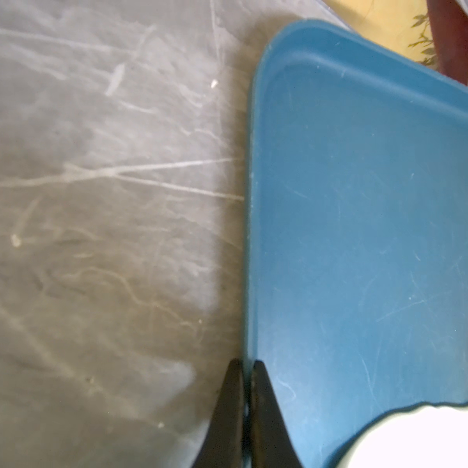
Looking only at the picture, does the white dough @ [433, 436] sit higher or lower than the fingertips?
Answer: Lower
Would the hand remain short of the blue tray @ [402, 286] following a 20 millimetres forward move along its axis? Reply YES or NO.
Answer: YES
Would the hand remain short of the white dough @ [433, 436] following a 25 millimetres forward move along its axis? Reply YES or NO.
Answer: NO
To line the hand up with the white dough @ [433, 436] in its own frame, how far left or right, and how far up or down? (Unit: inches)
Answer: 3.9 inches to the right / 2.5 inches down
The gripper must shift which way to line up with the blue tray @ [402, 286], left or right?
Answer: Right
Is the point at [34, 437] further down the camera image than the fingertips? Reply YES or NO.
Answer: YES
